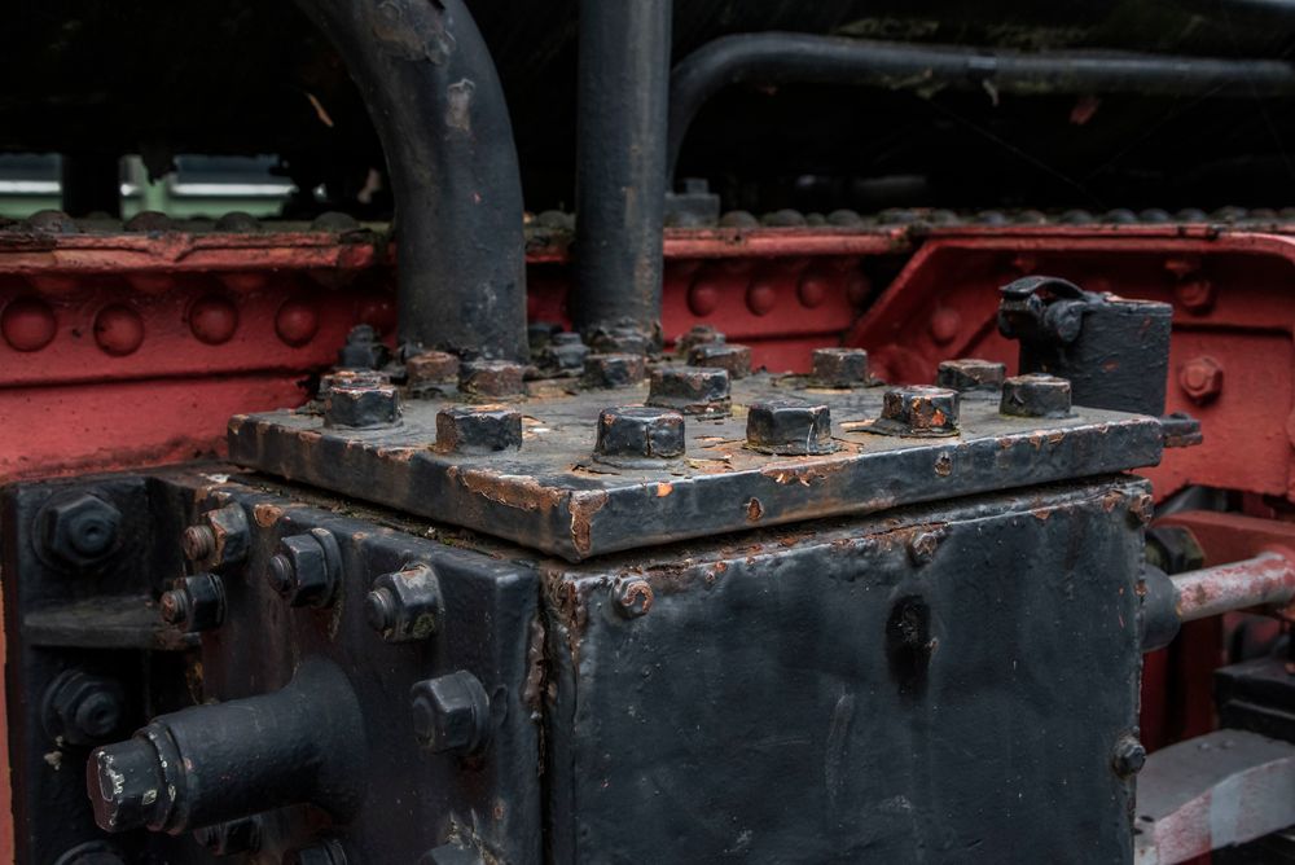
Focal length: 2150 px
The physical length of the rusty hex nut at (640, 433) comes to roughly 3.8 centimeters.
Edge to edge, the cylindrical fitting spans 5.1 centimeters.
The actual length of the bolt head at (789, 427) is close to 3.9 centimeters.
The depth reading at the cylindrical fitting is 97.7 centimeters.
